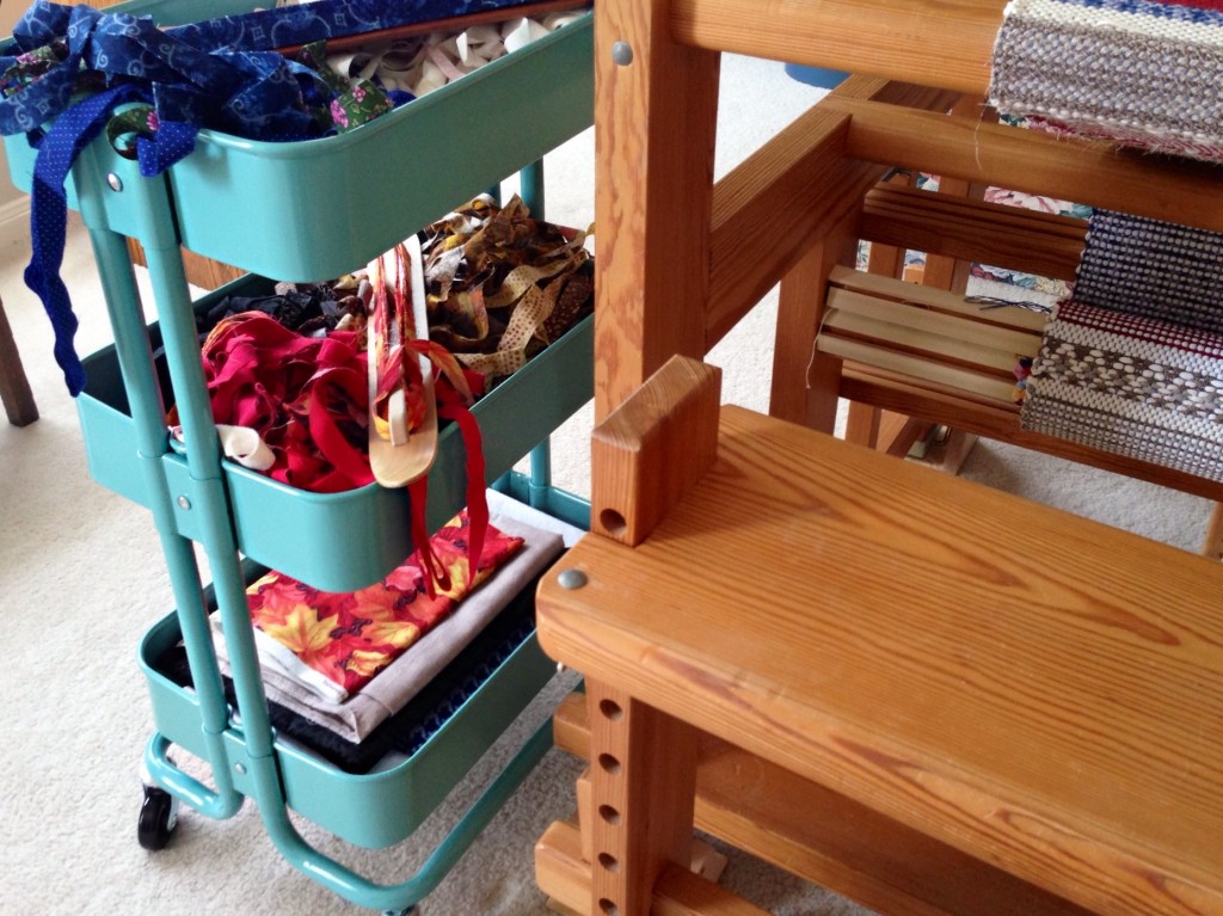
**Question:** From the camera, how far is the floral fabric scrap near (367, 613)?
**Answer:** I'd estimate 1.72 m.

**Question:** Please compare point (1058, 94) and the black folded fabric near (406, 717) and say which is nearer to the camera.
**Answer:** That's point (1058, 94).

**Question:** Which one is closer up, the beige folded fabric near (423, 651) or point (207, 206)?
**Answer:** Point (207, 206) is closest.

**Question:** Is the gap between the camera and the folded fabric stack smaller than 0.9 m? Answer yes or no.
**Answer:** No

